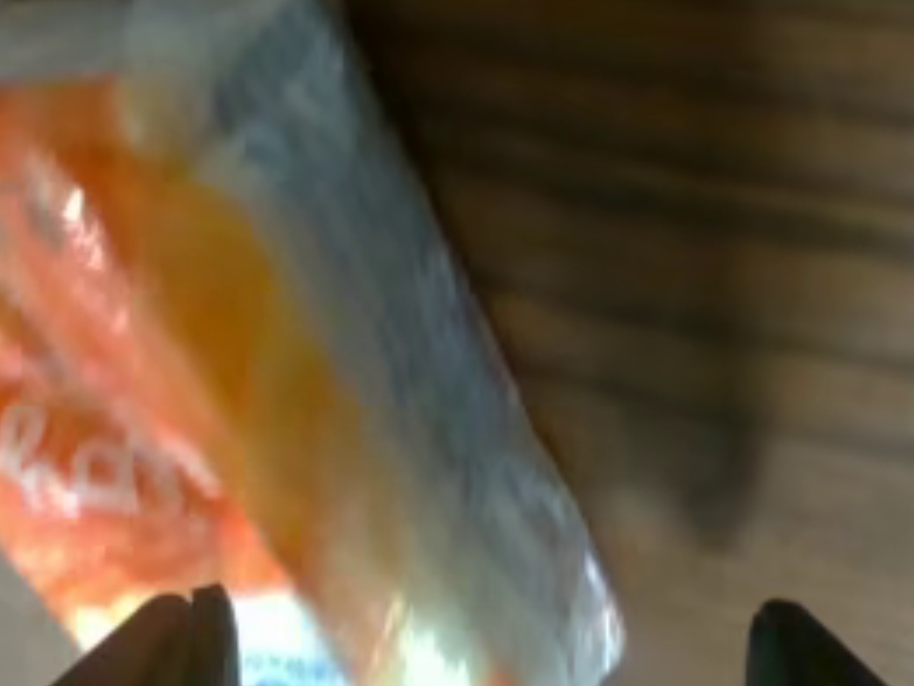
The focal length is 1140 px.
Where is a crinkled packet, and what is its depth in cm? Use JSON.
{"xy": [92, 222], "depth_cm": 7.4}
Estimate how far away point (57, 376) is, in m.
0.089
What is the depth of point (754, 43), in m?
0.077
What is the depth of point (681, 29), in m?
0.079
